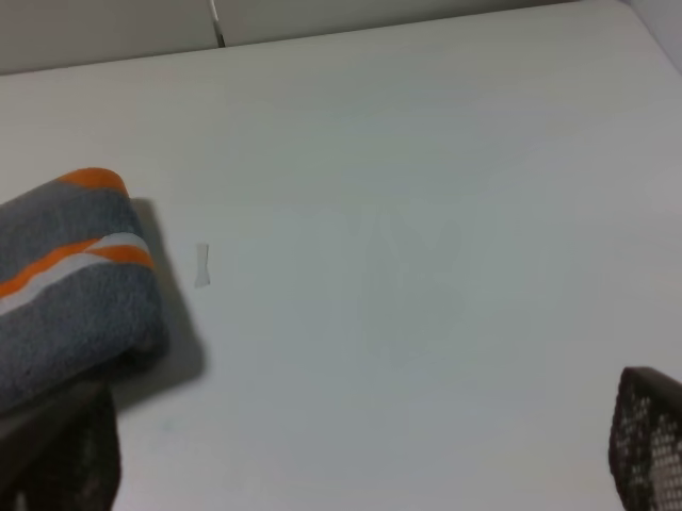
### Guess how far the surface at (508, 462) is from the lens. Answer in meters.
about 0.375 meters

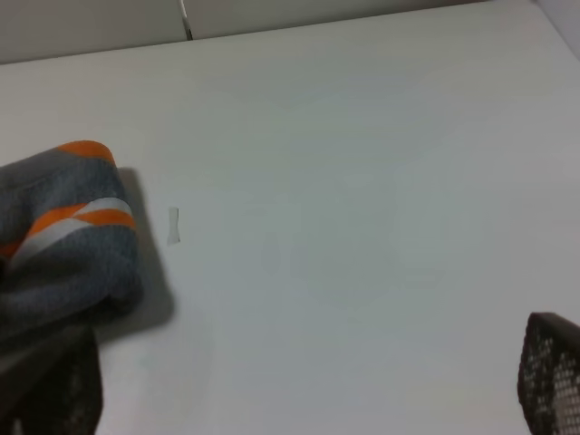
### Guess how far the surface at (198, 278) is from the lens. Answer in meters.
about 0.446 meters

